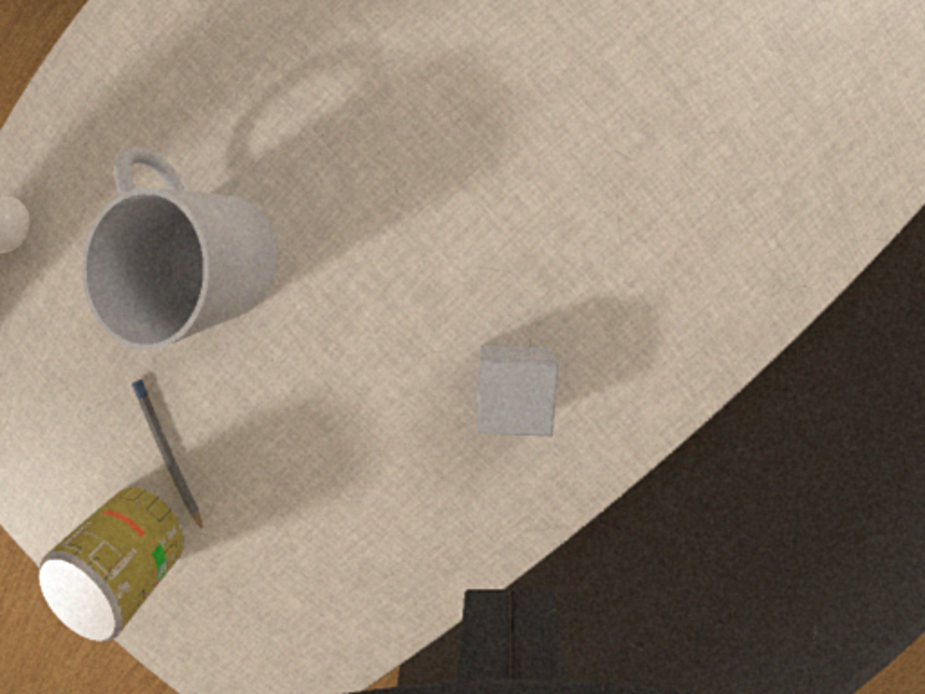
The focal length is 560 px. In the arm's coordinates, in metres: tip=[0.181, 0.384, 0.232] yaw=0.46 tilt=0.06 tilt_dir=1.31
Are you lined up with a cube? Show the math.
Cube: pixel (517, 391)
Going straight down, the gripper lands at: (490, 342)
Error right in the picture ≈ 0.014 m
Error up in the picture ≈ -0.021 m
Picture right, in the arm's axes = (cos(yaw), sin(yaw)) = (cos(0.46), sin(0.46)) = (0.896, 0.444)
Picture up, in the arm's axes = (-sin(yaw), cos(yaw)) = (-0.444, 0.896)
Move = error right * picture right + error up * picture up = 0.014 * (0.896, 0.444) + (-0.021) * (-0.444, 0.896) = (0.022, -0.013) m
Target = tip + move = (0.181, 0.384) + (0.022, -0.013) = (0.203, 0.371) m
Length of the move = sqrt(0.022^2 + (-0.013)^2) = 0.026 m
Lined up (within 0.02 m)? 0.026 >= 0.02, so no
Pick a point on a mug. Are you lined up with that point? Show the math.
Mug: pixel (167, 262)
Going straight down, the gripper lands at: (490, 342)
Error right in the picture ≈ -0.215 m
Error up in the picture ≈ 0.063 m
Picture right, in the arm's axes = (cos(yaw), sin(yaw)) = (cos(0.46), sin(0.46)) = (0.896, 0.444)
Picture up, in the arm's axes = (-sin(yaw), cos(yaw)) = (-0.444, 0.896)
Move = error right * picture right + error up * picture up = -0.215 * (0.896, 0.444) + 0.063 * (-0.444, 0.896) = (-0.221, -0.039) m
Target = tip + move = (0.181, 0.384) + (-0.221, -0.039) = (-0.040, 0.345) m
Length of the move = sqrt((-0.221)^2 + (-0.039)^2) = 0.224 m
Lined up (within 0.02 m)? 0.224 >= 0.02, so no
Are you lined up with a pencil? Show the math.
Pencil: pixel (167, 450)
Going straight down, the gripper lands at: (490, 342)
Error right in the picture ≈ -0.240 m
Error up in the picture ≈ -0.072 m
Picture right, in the arm's axes = (cos(yaw), sin(yaw)) = (cos(0.46), sin(0.46)) = (0.896, 0.444)
Picture up, in the arm's axes = (-sin(yaw), cos(yaw)) = (-0.444, 0.896)
Move = error right * picture right + error up * picture up = -0.240 * (0.896, 0.444) + (-0.072) * (-0.444, 0.896) = (-0.183, -0.171) m
Target = tip + move = (0.181, 0.384) + (-0.183, -0.171) = (-0.002, 0.213) m
Length of the move = sqrt((-0.183)^2 + (-0.171)^2) = 0.250 m
Lined up (within 0.02 m)? 0.250 >= 0.02, so no
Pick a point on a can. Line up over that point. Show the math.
Can: pixel (111, 562)
Going straight down, the gripper lands at: (490, 342)
Error right in the picture ≈ -0.253 m
Error up in the picture ≈ -0.118 m
Picture right, in the arm's axes = (cos(yaw), sin(yaw)) = (cos(0.46), sin(0.46)) = (0.896, 0.444)
Picture up, in the arm's axes = (-sin(yaw), cos(yaw)) = (-0.444, 0.896)
Move = error right * picture right + error up * picture up = -0.253 * (0.896, 0.444) + (-0.118) * (-0.444, 0.896) = (-0.174, -0.218) m
Target = tip + move = (0.181, 0.384) + (-0.174, -0.218) = (0.007, 0.166) m
Length of the move = sqrt((-0.174)^2 + (-0.218)^2) = 0.279 m
Lined up to begin with (within 0.02 m)? 0.279 >= 0.02, so no
